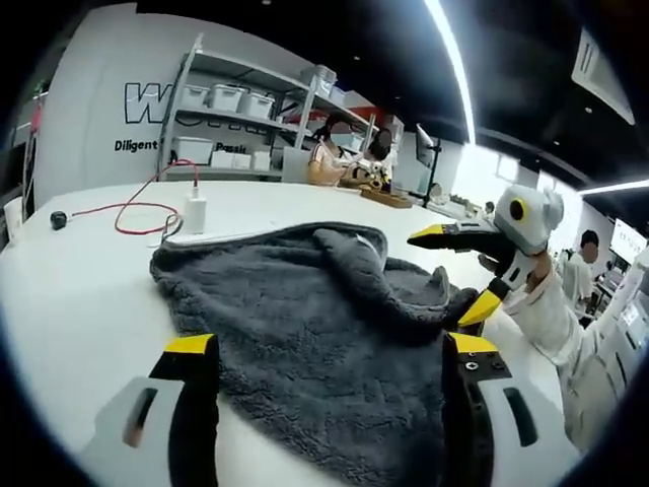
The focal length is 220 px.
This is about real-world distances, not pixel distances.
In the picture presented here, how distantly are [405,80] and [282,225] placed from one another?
3877 mm

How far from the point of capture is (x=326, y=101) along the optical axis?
2434 millimetres

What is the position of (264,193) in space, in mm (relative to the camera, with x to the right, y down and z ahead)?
(-234, -181, 733)

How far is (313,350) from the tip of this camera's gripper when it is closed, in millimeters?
48

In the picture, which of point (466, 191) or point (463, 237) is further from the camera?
point (466, 191)

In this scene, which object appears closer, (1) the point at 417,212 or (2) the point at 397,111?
(1) the point at 417,212

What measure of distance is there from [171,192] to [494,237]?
76.5 cm

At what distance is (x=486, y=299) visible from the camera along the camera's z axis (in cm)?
17.4

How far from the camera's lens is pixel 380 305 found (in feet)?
0.598

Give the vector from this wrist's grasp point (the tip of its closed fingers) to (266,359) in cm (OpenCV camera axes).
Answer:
(-4.2, 3.1, 0.6)

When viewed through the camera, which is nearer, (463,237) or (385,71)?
(463,237)

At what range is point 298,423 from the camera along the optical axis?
0.089 meters

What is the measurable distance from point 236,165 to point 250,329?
238.5 centimetres

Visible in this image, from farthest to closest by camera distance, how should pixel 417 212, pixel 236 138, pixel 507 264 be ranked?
pixel 236 138
pixel 417 212
pixel 507 264

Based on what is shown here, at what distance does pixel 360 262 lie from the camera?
0.224m

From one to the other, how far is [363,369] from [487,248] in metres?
0.207

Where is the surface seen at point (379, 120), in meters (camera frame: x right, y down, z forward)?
(1.151, -2.827, 4.256)

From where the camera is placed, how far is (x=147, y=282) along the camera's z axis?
0.546 feet

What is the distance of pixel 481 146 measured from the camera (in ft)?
13.354

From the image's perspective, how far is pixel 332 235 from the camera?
30.0 cm

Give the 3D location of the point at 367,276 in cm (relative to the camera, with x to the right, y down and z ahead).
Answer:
(3.7, 3.1, 20.4)

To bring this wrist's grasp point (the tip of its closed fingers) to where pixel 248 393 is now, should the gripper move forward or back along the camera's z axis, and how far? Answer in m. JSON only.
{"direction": "back", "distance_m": 0.025}

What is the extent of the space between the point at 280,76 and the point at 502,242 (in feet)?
8.278

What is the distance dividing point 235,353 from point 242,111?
228.4cm

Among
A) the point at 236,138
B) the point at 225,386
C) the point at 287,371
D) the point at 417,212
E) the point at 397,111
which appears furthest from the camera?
the point at 397,111

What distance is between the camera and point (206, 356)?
0.076m

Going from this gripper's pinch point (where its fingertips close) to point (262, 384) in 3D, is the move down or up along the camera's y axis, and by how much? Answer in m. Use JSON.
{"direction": "down", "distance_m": 0.037}
